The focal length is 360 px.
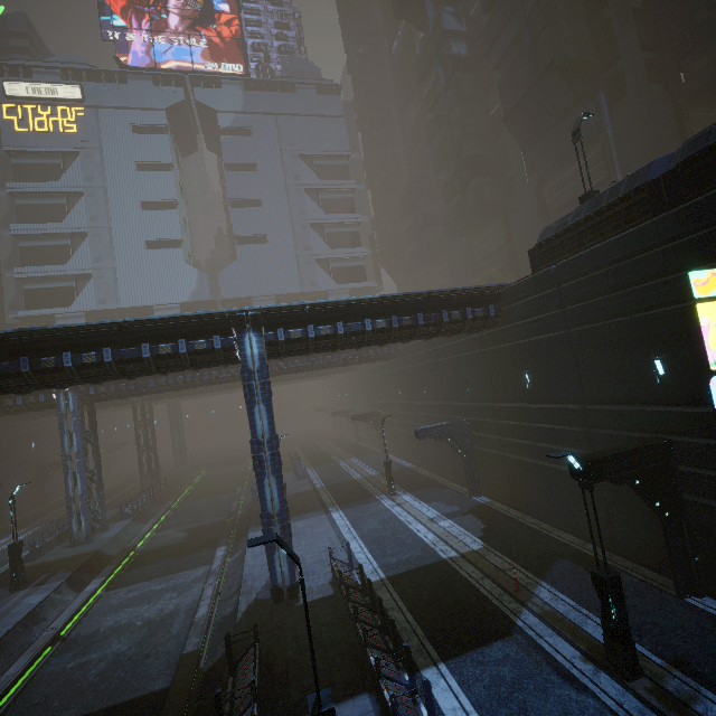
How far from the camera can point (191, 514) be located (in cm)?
3297

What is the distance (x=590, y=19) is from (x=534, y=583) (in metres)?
38.9

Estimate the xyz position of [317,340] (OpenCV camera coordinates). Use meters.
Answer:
(-1.89, -0.80, 16.56)

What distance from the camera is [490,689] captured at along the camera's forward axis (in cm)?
920

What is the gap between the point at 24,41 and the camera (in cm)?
6425

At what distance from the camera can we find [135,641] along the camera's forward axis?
15336mm

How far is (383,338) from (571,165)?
25754 millimetres

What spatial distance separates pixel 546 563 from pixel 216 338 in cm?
1622

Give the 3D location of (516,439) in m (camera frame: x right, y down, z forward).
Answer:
(8.48, 4.34, 19.17)

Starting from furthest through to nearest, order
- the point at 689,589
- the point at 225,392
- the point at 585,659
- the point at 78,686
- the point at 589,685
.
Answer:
the point at 225,392
the point at 78,686
the point at 689,589
the point at 585,659
the point at 589,685

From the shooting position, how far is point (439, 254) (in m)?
49.9

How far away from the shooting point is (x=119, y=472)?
5997cm

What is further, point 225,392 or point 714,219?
point 225,392

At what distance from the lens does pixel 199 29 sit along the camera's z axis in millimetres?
57531

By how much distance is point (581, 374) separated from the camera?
14.8 m

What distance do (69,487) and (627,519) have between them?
33.3 meters

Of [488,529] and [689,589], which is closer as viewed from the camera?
[689,589]

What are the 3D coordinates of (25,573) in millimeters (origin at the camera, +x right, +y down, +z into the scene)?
(-18942, 12257, 20375)

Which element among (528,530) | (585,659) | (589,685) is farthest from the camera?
(528,530)

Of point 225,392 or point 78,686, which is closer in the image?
point 78,686

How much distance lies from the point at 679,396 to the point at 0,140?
80.7 meters

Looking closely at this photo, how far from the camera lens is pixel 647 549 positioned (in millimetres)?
13070

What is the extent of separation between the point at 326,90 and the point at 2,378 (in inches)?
2727
